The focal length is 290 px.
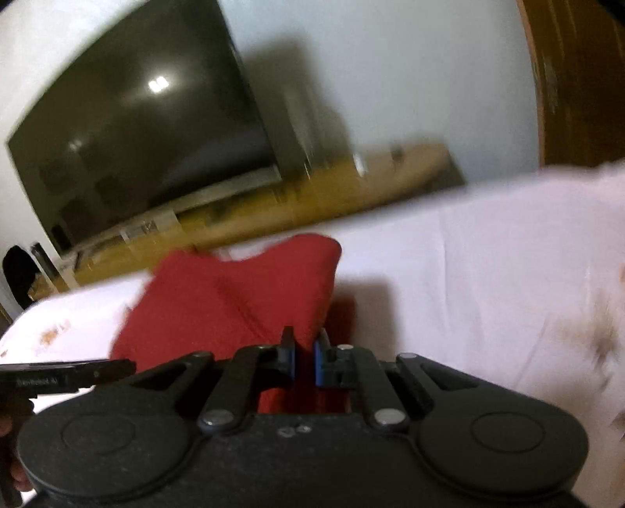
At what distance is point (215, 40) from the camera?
57.1 centimetres

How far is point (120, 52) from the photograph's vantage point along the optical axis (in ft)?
1.863

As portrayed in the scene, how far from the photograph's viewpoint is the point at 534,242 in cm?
25.0

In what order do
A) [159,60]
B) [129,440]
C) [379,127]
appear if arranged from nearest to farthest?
[129,440] < [159,60] < [379,127]

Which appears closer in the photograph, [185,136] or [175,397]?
[175,397]

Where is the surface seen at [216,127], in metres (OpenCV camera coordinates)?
(-0.257, -0.401, 0.725)

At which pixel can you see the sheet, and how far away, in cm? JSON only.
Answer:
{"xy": [469, 274], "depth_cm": 25.4}

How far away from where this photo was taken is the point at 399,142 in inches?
37.57

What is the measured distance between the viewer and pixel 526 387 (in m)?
0.149

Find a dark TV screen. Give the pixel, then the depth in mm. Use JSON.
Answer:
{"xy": [137, 137], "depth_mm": 743}

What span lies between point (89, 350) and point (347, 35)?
3.589 ft

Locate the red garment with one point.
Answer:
(234, 297)

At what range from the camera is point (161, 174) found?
0.816m

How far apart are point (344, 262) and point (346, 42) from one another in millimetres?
874

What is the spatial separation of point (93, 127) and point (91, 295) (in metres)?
0.660

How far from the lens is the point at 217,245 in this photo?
740 mm

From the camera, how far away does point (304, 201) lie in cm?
74.3

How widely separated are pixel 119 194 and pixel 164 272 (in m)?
0.839

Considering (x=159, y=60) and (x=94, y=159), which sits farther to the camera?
(x=94, y=159)

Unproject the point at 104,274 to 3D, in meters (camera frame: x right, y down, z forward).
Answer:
(-0.736, 0.019, 0.875)
